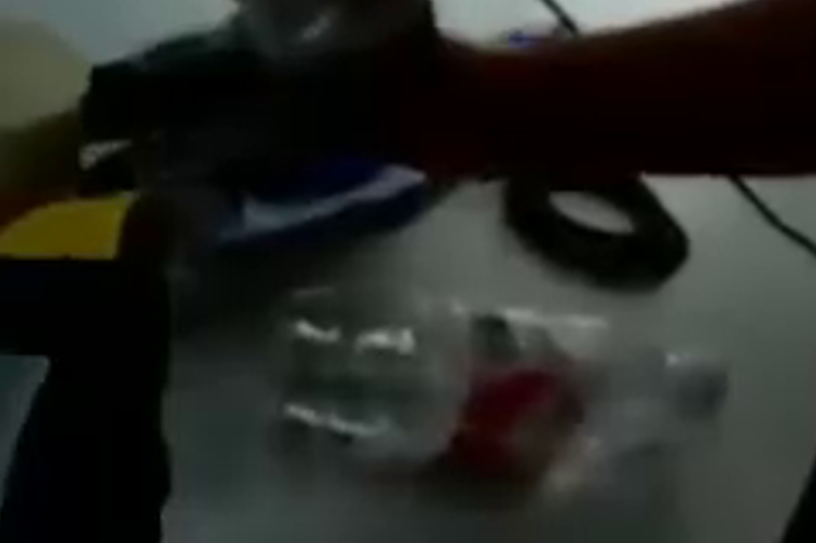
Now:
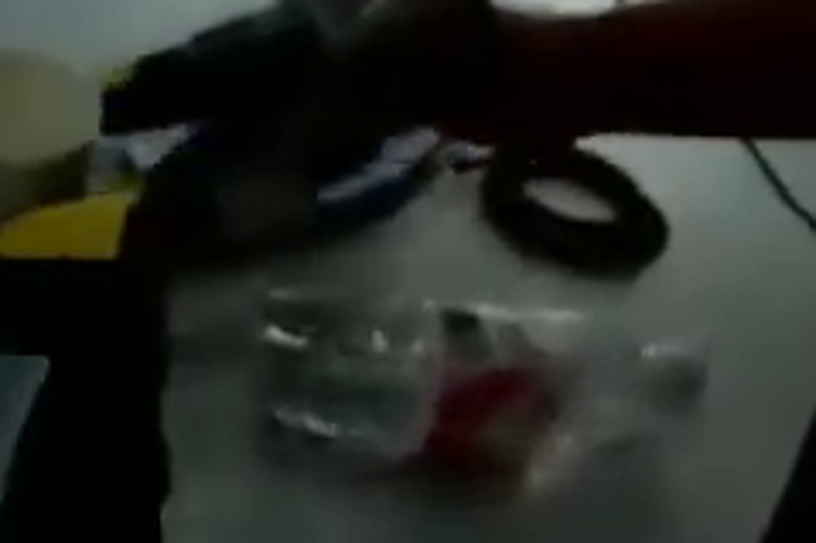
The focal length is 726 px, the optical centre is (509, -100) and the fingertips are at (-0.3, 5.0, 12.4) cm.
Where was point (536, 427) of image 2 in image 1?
[560, 430]
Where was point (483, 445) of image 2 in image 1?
[507, 447]
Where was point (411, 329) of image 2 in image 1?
[439, 331]
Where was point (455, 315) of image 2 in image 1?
[484, 319]
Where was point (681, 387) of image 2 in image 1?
[703, 395]
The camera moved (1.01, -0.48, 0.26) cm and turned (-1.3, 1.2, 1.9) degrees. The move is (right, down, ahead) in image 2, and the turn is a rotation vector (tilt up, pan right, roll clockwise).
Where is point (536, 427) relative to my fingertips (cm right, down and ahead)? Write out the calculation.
Same point in image 1: (560, 430)
Lens distortion: too large to triangulate
Depth: about 20.2 cm
Right of the camera: about 0.9 cm
Down from the camera: about 18.2 cm
From the fingertips = (right, down, depth) - fingertips = (0.9, 18.2, 20.2) - (-0.3, 5.0, 12.4) = (1.2, 13.2, 7.8) cm
Between the fingers? no
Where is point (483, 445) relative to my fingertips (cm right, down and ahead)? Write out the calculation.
Same point in image 1: (507, 447)
Lens distortion: too large to triangulate
Depth: about 19.8 cm
Right of the camera: about -0.9 cm
Down from the camera: about 18.8 cm
From the fingertips = (right, down, depth) - fingertips = (-0.9, 18.8, 19.8) - (-0.3, 5.0, 12.4) = (-0.6, 13.8, 7.4) cm
Between the fingers? no
